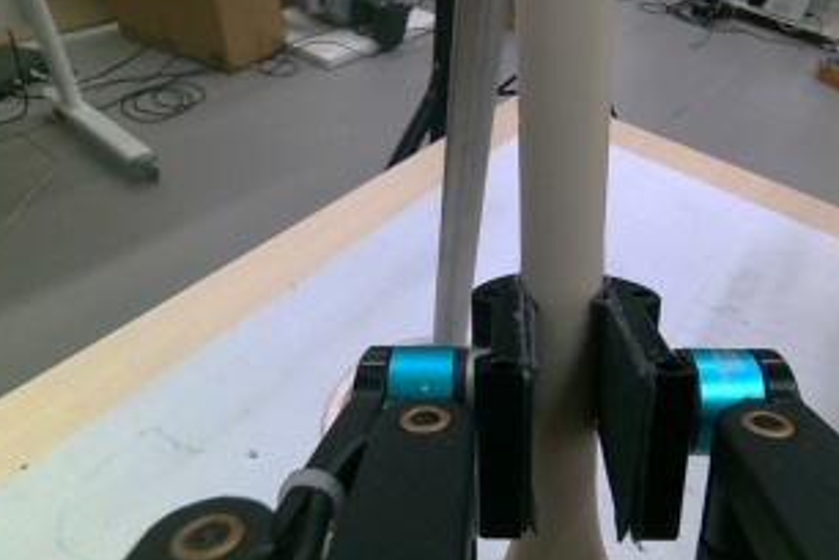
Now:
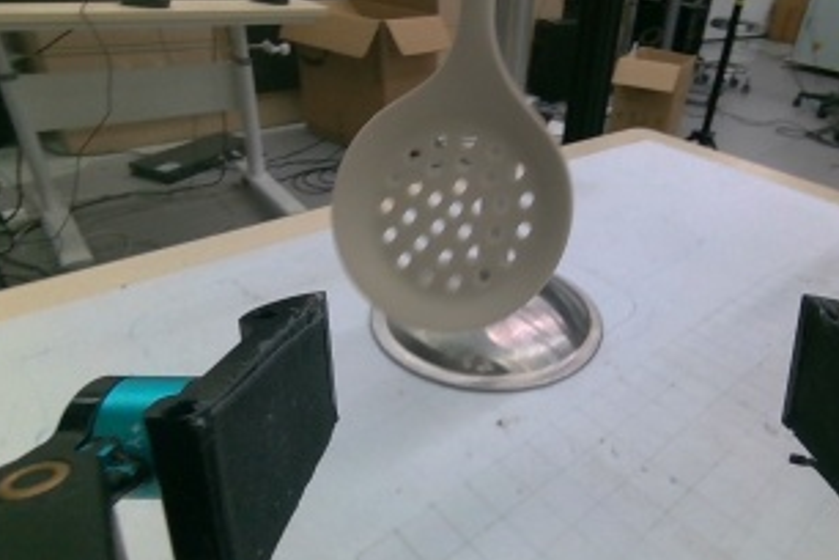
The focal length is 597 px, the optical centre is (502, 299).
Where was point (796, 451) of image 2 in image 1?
hidden
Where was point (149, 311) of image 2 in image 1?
[72, 501]
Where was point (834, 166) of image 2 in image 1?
[694, 46]
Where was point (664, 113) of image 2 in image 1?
out of view
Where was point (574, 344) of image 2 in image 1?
hidden
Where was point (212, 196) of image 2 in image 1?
[19, 136]
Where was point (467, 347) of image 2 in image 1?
hidden
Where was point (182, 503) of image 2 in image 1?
on the gripper
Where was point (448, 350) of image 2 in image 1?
hidden
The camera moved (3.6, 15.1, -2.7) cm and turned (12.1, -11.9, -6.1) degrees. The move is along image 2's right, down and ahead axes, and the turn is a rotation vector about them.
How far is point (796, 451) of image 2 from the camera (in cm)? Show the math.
Same point in image 1: hidden, so can't triangulate
Depth ≈ 30.8 cm
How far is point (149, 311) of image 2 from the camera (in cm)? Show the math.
Same point in image 1: (72, 501)
Lens distortion: small
With the camera's turn undone = (72, 501) rotated by (-12.1, 11.9, 6.1) degrees = (188, 578)
Disparity in y = 578 − 311 = 267 px
Pixels from centre = 578 − 299 = 279 px
Depth = (focal length × move down − pixels from centre × move ahead) / disparity = (597 × 15.1 − 279 × (-2.7)) / 267 = (9014.7 − (-753.3)) / 267 = 9768 / 267 = 36.6 cm
